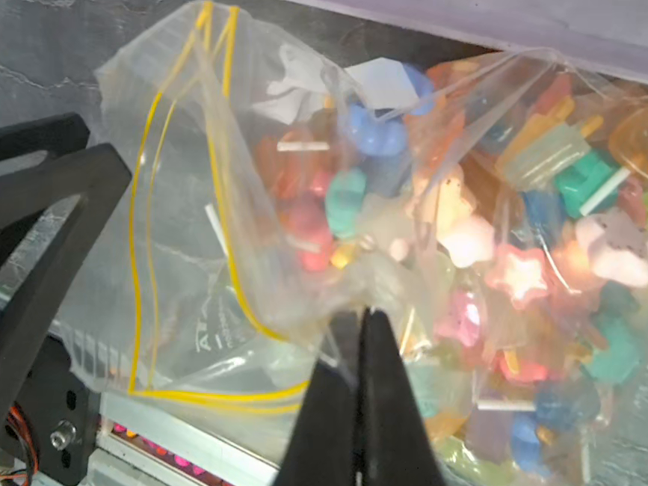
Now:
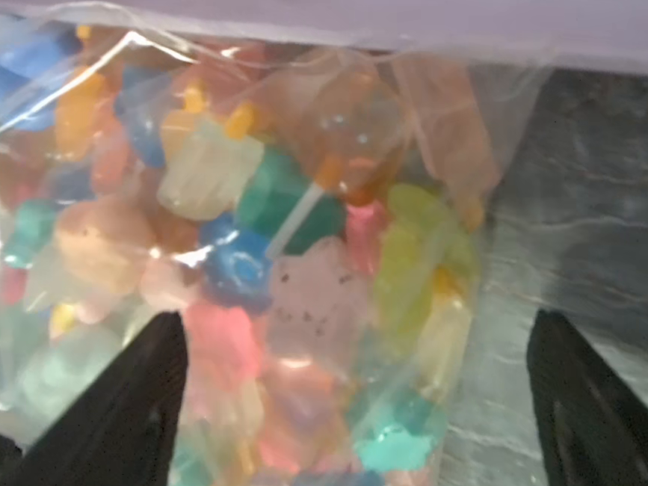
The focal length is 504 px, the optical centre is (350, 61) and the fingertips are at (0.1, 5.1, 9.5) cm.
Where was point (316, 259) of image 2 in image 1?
[618, 216]
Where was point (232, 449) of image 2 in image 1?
[496, 359]
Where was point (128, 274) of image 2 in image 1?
[451, 216]
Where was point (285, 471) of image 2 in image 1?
[530, 378]
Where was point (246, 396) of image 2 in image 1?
[519, 319]
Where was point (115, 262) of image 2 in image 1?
[458, 208]
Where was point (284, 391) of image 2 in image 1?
[555, 310]
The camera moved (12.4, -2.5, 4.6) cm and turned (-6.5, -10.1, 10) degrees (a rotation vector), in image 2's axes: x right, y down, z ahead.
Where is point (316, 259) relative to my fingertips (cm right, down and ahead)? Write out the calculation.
Same point in image 1: (618, 216)
Lens distortion: small
Corrected for the turn = (618, 216) rotated by (6.5, 10.1, -10) degrees = (757, 109)
Parallax in x = 757 - 316 = 441 px
Pixels from centre = 757 - 350 = 407 px
Depth = (focal length * move right - pixels from centre * move ahead) / parallax = (504 * 12.4 - 407 * 4.6) / 441 = (6249.6 - 1872.2) / 441 = 4377.4 / 441 = 9.9 cm
Right of the camera ≈ -0.7 cm
Down from the camera ≈ 3.6 cm
Offset = (right, down, depth) - fingertips = (-0.7, 3.6, 9.9) - (0.1, 5.1, 9.5) = (-0.8, -1.5, 0.4) cm
Between the fingers? maybe
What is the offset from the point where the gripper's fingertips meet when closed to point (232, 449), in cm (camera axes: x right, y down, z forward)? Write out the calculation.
Same point in image 1: (496, 359)
Lens distortion: small
Corrected for the turn = (496, 359) rotated by (6.5, 10.1, -10) degrees = (634, 268)
Parallax in x = 634 - 232 = 402 px
Pixels from centre = 634 - 350 = 284 px
Depth = (focal length * move right - pixels from centre * move ahead) / parallax = (504 * 12.4 - 284 * 4.6) / 402 = (6249.6 - 1306.4) / 402 = 4943.2 / 402 = 12.3 cm
Right of the camera ≈ -2.9 cm
Down from the camera ≈ 8.9 cm
Offset = (right, down, depth) - fingertips = (-2.9, 8.9, 12.3) - (0.1, 5.1, 9.5) = (-3.0, 3.8, 2.8) cm
Between the fingers? no
